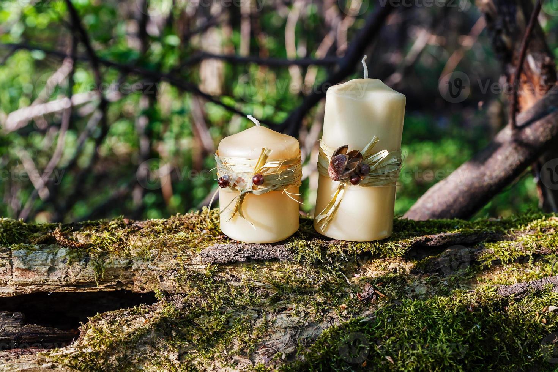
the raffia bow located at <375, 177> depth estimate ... 0.480 metres
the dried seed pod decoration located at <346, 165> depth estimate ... 0.470 metres
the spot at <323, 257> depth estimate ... 0.495 metres
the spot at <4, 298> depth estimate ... 0.476 metres
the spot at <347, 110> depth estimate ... 0.476 metres
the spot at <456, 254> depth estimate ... 0.508 metres
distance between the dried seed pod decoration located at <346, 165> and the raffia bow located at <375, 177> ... 0.030 metres
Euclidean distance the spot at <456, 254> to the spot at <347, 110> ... 0.168 metres
